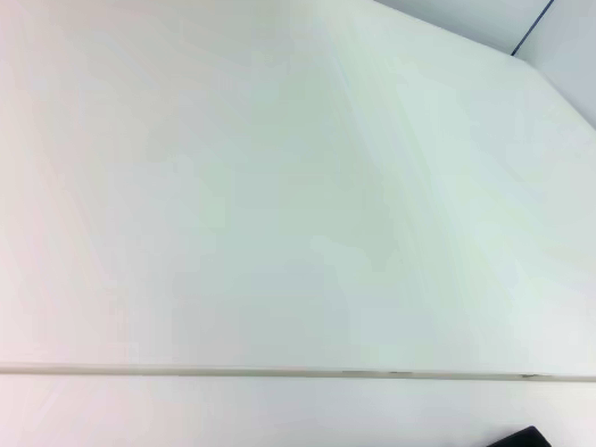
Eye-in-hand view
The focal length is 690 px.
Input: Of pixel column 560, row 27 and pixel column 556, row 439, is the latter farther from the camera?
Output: No
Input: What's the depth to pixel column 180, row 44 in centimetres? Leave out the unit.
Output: 54
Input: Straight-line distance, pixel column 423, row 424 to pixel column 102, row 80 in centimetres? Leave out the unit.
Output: 29
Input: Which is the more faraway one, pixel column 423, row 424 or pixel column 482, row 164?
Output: pixel column 482, row 164
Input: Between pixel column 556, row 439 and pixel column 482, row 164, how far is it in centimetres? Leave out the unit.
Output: 32
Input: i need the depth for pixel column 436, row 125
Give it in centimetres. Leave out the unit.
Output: 68
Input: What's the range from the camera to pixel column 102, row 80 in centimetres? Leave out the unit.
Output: 45
